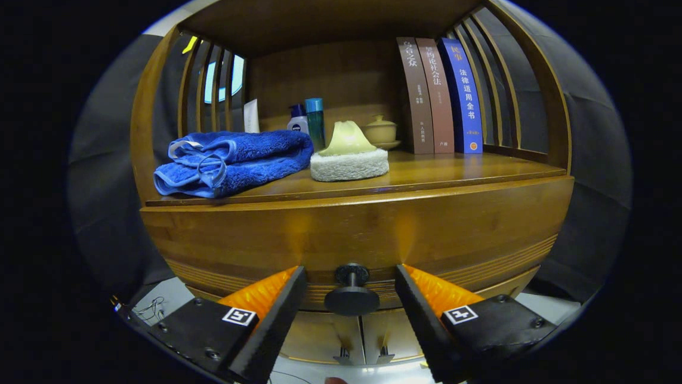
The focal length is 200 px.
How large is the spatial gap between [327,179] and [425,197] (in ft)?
0.261

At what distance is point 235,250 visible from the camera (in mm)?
137

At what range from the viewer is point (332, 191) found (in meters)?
0.134

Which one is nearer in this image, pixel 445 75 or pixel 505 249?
pixel 505 249

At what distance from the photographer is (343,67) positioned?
385 mm

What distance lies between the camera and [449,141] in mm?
281

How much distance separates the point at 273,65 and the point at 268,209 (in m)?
0.493

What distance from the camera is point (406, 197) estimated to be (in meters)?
0.120

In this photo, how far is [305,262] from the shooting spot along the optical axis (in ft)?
0.444

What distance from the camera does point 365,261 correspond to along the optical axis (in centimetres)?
13.3

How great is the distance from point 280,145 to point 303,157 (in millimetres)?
47

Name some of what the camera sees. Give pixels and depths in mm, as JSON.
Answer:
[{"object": "dark round knob", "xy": [351, 295], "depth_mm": 105}, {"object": "folded blue towel", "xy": [231, 160], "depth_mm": 157}, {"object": "wooden cabinet", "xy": [354, 231], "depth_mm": 126}, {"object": "pale handle", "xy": [347, 137], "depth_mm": 167}, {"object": "tabletop", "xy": [443, 174], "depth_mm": 147}, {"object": "lidded cup", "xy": [380, 131], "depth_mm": 346}]

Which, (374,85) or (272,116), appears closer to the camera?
(374,85)

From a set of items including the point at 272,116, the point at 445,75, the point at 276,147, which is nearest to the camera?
the point at 276,147

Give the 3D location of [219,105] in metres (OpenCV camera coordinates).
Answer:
(-0.257, -0.204, 0.310)

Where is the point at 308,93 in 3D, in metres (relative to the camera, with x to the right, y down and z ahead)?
(-0.082, -0.272, 0.414)

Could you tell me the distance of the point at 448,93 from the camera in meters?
0.251

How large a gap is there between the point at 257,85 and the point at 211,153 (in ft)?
1.215
